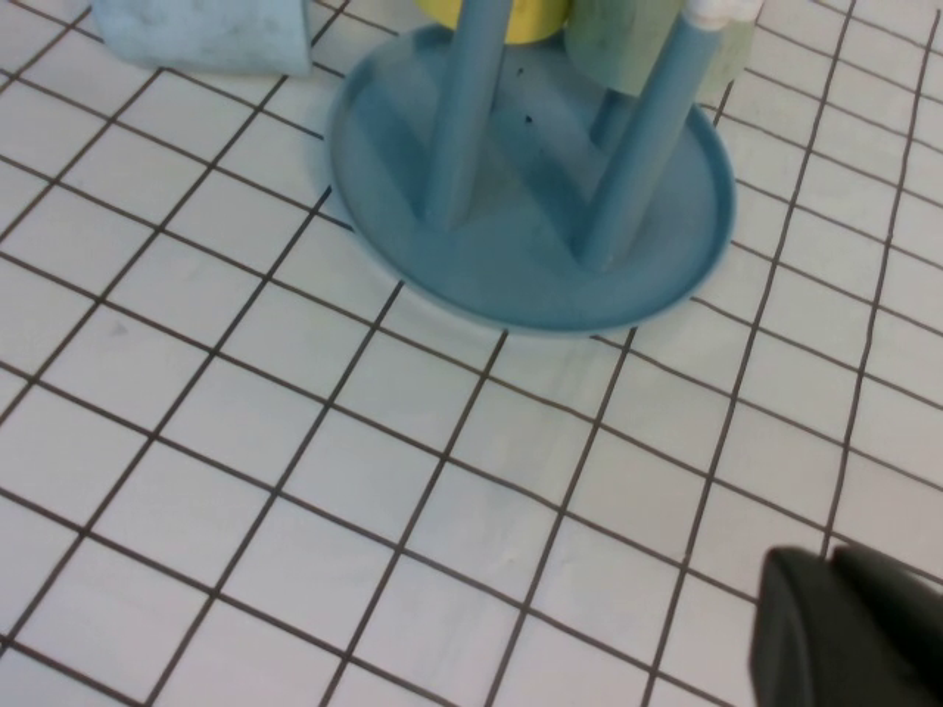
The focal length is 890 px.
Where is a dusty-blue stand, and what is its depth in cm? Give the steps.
Pixel: (545, 202)
Edges: (331, 146), (732, 187)
Span in pixels = sqrt((732 - 331)**2 + (187 - 146)**2) = 403 px
Actual span ~ 18.7 cm
Distance from the camera = focal length * actual span / span in pixels = 890 * 18.7 / 403 = 41.3 cm
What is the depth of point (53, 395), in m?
0.323
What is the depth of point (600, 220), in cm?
36.7
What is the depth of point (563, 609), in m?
0.315
